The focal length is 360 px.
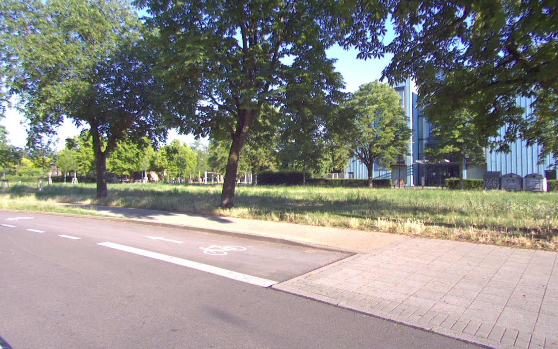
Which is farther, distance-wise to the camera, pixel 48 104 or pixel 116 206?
pixel 48 104

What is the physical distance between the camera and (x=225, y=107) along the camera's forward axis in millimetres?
15038

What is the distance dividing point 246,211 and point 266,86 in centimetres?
422

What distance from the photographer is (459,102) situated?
11.5 meters

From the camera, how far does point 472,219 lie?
9704 millimetres

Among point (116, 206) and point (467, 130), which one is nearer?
point (116, 206)

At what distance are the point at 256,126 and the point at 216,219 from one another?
17.3 feet

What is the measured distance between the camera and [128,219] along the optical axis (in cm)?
1163

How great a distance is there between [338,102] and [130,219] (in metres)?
8.23

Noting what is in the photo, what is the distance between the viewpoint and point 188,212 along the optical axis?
1327 cm

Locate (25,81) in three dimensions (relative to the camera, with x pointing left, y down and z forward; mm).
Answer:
(11374, -4046, 16556)

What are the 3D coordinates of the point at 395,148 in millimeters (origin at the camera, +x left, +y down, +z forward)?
(-10840, -2332, 33587)

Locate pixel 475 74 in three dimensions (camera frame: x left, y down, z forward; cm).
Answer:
(-622, -307, 1128)

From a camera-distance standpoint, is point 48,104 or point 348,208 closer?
point 348,208

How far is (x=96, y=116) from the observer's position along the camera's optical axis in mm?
16283

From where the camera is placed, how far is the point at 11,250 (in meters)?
7.48

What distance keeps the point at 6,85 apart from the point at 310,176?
36728 millimetres

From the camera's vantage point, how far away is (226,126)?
13521 millimetres

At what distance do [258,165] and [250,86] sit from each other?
1286 inches

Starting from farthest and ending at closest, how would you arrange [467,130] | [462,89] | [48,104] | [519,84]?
[467,130]
[48,104]
[462,89]
[519,84]

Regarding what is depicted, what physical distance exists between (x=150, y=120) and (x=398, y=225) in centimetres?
1497

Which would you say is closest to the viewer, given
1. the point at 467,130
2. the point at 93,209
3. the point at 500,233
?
the point at 500,233

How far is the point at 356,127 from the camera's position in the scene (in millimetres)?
13122
